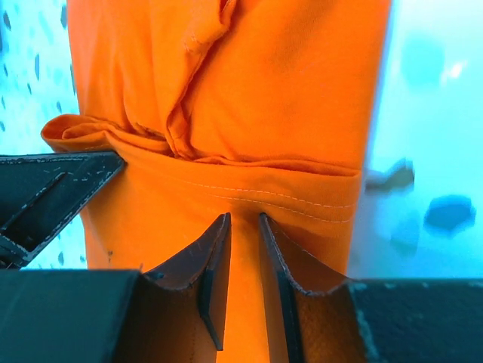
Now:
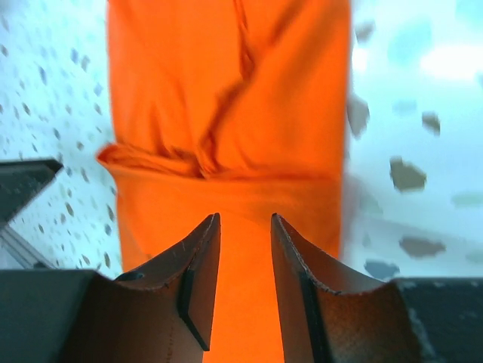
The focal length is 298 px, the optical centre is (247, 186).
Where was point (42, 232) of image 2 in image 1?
hidden
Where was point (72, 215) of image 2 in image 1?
hidden
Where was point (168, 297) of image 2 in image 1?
on the gripper
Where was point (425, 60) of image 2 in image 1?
out of view
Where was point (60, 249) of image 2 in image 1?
hidden
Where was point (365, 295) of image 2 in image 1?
on the gripper
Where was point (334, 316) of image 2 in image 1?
on the gripper
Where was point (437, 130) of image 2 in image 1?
out of view
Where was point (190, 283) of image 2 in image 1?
on the gripper
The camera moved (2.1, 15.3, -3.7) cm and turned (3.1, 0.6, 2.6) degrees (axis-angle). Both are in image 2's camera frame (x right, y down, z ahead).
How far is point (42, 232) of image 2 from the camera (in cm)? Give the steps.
In image 1: hidden, so can't triangulate
Estimated depth ≈ 48.8 cm
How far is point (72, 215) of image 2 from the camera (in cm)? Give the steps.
In image 1: hidden, so can't triangulate
Estimated depth ≈ 40.5 cm
